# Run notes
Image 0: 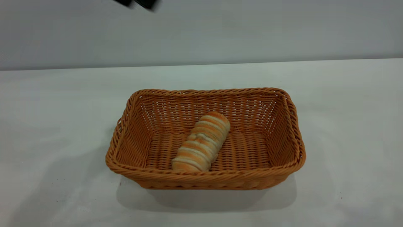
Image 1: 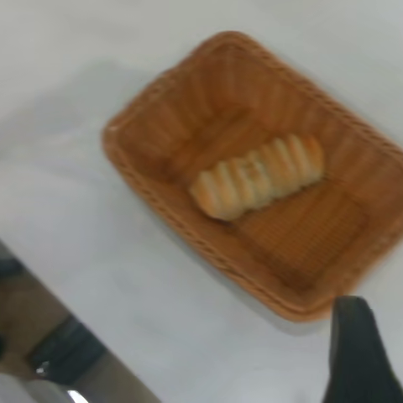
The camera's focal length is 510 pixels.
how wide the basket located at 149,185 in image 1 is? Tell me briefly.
0.283 m wide.
